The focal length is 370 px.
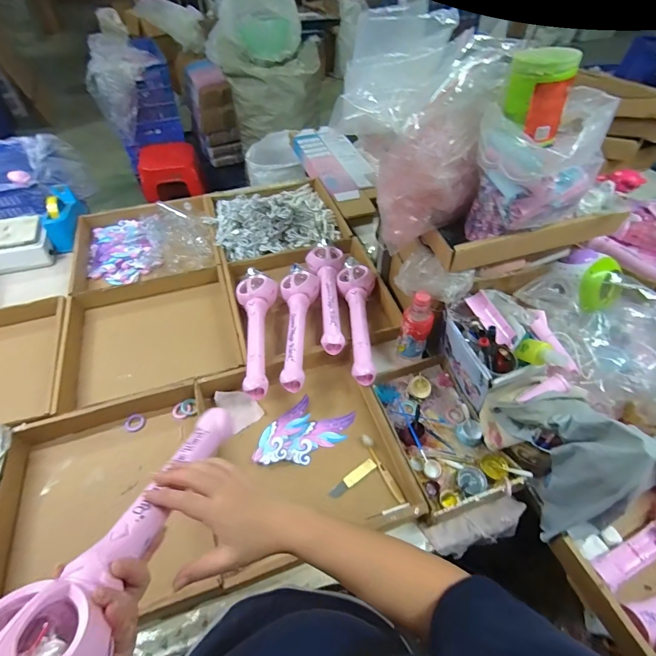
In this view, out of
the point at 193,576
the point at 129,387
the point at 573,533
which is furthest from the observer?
the point at 129,387

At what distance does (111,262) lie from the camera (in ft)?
3.42

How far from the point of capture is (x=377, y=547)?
0.38 m

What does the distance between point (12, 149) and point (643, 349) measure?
2010 millimetres

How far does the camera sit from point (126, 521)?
0.35m

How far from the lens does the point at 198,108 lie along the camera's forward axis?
211.6cm

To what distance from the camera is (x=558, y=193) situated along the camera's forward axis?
54.9cm

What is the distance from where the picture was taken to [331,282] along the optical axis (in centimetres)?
93.2

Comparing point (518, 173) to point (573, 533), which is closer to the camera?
point (518, 173)

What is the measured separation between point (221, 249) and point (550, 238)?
79.6 cm

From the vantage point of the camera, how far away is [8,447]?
666mm

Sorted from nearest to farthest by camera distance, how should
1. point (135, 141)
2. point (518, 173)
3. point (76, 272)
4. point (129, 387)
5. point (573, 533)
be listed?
point (518, 173), point (573, 533), point (129, 387), point (76, 272), point (135, 141)

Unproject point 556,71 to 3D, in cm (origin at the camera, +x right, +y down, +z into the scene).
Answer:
(30.3, -34.0, 49.1)

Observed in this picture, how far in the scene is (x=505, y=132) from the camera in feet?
1.72

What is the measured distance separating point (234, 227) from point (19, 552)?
82.7 cm

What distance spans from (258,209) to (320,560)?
0.89 m

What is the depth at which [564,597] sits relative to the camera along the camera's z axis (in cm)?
75.4

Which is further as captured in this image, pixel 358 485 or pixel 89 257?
pixel 89 257

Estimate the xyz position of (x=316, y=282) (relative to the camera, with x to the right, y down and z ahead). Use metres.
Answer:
(-0.029, -0.114, 0.932)

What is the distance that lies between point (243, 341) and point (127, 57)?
2.00 m

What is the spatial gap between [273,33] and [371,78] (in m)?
1.85

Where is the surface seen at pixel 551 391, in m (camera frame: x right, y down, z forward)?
(0.381, 0.109, 0.630)

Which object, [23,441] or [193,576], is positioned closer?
[193,576]
